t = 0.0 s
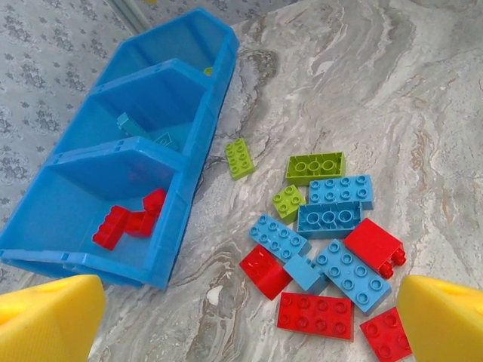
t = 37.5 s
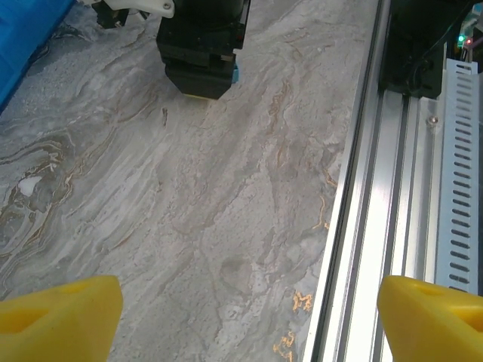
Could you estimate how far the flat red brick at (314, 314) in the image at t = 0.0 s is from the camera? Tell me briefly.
Roughly 0.257m from the viewpoint.
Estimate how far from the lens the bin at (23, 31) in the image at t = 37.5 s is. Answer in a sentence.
The depth is 0.298m.
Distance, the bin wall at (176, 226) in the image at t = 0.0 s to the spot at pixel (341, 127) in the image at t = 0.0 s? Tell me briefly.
Around 0.243m.
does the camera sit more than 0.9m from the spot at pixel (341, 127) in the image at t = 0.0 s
no
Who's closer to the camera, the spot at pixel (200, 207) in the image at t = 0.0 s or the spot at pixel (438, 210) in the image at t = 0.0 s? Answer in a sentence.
The spot at pixel (438, 210) in the image at t = 0.0 s is nearer.
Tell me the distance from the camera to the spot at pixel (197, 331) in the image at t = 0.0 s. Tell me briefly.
Roughly 0.318m.
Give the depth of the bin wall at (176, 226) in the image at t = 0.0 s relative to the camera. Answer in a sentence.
It's 0.365m away.
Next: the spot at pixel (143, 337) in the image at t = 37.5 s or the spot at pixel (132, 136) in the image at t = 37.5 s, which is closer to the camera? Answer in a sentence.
It's the spot at pixel (143, 337) in the image at t = 37.5 s.
